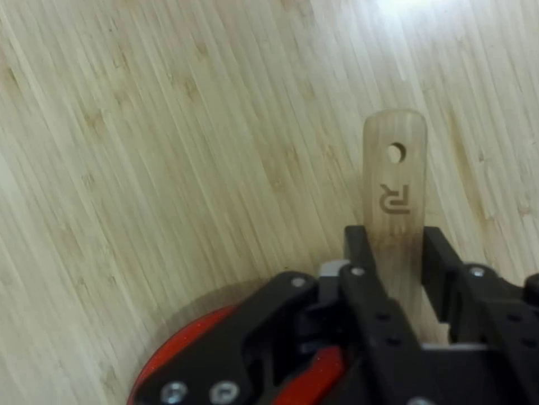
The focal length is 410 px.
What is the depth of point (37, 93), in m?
0.281
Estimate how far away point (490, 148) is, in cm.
25.4
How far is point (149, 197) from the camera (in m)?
0.286
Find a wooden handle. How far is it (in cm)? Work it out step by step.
Location: (396, 128)
Edge pixels: (364, 220), (424, 221)
Apparent size = √((424 - 364)² + (221 - 220)²) = 60 px
Physical size ≈ 2.3 cm
Depth = focal length · physical size / apparent size = 410 · 2.3 / 60 = 15.7 cm
